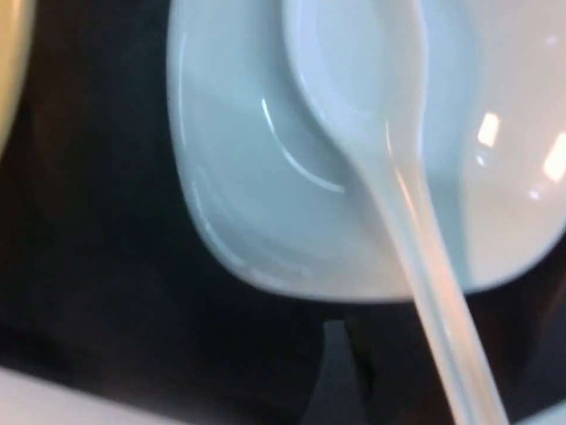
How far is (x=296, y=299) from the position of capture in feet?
0.656

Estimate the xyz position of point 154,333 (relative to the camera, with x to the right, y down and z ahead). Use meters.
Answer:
(-0.050, 0.047, 0.206)

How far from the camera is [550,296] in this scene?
0.646 ft

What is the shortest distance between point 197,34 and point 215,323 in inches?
4.13

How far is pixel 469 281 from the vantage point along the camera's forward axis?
0.195m

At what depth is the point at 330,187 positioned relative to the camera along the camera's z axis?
191 millimetres

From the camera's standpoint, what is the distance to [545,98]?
0.185 metres

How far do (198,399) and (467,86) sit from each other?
0.155m

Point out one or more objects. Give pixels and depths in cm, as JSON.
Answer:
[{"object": "black tray", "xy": [109, 206], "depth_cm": 19.4}, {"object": "small white dish", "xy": [533, 177], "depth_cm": 19.0}, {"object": "white spoon", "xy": [356, 76], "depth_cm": 18.4}]

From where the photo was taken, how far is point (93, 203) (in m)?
0.194

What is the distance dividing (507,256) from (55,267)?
0.544ft

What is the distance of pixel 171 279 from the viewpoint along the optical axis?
20.0 centimetres

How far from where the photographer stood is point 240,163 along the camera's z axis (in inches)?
7.47

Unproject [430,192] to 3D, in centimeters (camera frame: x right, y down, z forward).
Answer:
(5.2, -0.7, 19.1)
